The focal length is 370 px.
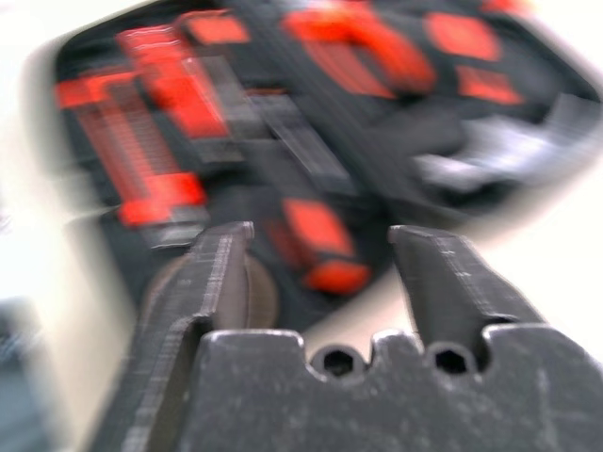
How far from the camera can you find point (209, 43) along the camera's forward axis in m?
0.239

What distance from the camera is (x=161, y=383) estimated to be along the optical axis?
0.200 ft

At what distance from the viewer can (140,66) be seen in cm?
23.4

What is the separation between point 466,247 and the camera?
7.9 centimetres

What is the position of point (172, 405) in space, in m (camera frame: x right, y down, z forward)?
(-0.020, 0.029, 0.060)

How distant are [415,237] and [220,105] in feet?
0.532

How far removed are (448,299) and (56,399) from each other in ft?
0.618

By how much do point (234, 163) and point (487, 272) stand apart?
0.155 metres

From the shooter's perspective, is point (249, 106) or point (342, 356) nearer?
point (342, 356)

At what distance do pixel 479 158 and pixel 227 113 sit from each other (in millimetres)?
139

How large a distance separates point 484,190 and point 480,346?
0.145 m

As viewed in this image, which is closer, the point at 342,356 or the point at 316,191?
the point at 342,356

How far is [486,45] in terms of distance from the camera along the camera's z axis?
0.724 feet

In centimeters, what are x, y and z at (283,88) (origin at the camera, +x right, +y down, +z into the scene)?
(-0.8, -8.1, 21.9)

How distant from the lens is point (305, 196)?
0.622 ft

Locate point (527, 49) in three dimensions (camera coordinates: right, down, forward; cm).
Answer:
(13.8, -10.5, 22.1)

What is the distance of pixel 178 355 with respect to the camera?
6.5cm

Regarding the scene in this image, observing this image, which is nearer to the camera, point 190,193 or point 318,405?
point 318,405

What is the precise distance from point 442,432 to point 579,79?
24.2cm

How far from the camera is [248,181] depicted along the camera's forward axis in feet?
0.648

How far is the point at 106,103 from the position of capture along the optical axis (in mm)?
222
